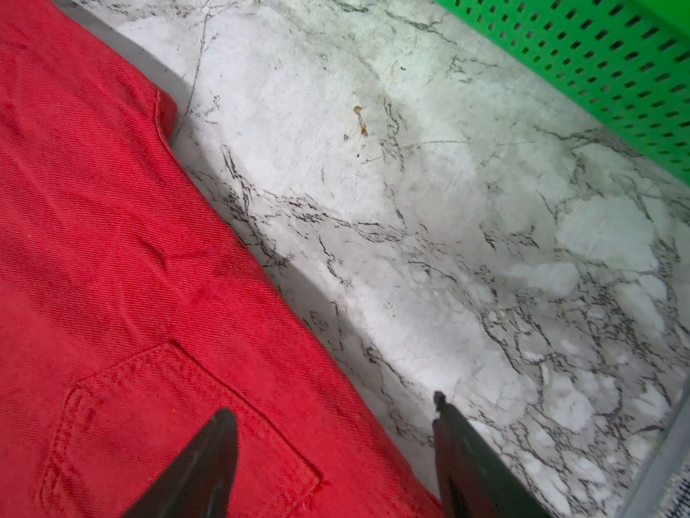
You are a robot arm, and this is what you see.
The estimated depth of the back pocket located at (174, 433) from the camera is 17.3 cm.
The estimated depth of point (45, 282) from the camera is 16.8 cm.
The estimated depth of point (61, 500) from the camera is 17.1 cm.
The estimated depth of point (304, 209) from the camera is 18.5 cm.
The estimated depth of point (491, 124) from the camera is 18.6 cm.
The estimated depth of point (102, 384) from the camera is 17.0 cm.
